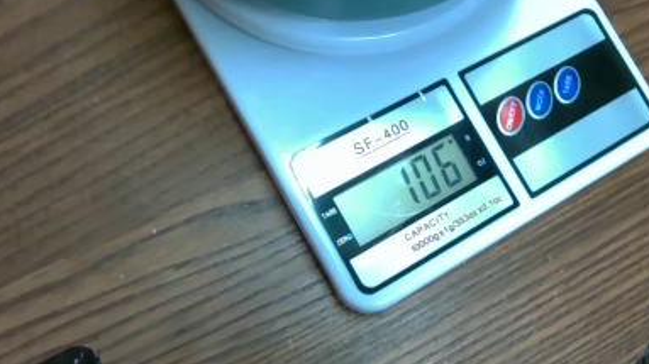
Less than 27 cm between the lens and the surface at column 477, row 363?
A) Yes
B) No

A

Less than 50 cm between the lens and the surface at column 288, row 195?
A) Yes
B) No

A

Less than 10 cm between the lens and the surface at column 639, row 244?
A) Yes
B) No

B

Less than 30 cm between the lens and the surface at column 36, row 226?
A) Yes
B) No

A

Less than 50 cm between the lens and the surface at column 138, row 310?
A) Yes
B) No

A

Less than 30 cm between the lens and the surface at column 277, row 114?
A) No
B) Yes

B

